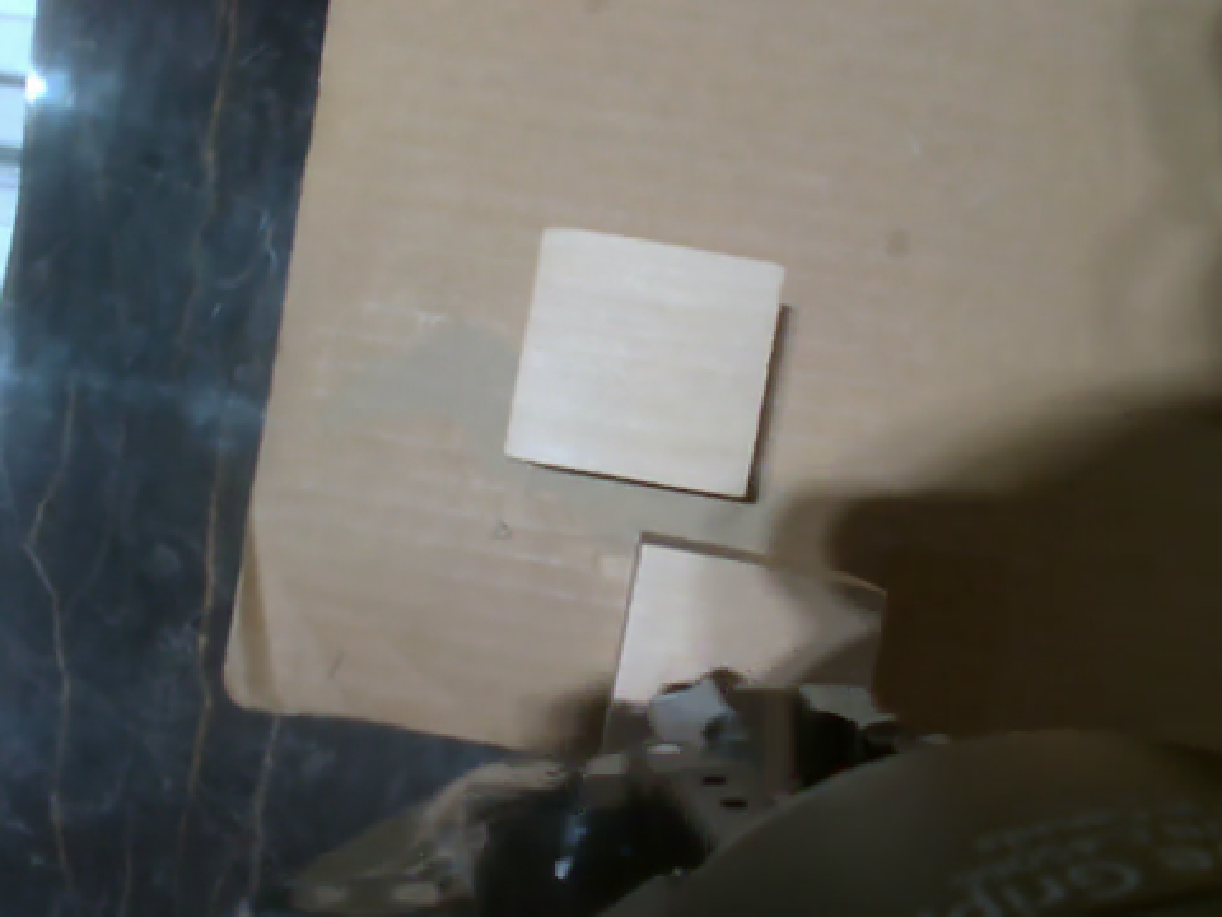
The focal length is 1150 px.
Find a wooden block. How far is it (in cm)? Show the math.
Pixel: (650, 340)
Edge pixels: (526, 340), (764, 382)
Span in pixels = sqrt((764 - 526)**2 + (382 - 340)**2) = 242 px
Real span ~ 4.9 cm
Distance from the camera = focal length * real span / span in pixels = 1150 * 4.9 / 242 = 23.3 cm
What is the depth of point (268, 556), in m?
0.290
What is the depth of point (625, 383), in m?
0.233
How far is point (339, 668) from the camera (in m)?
0.288
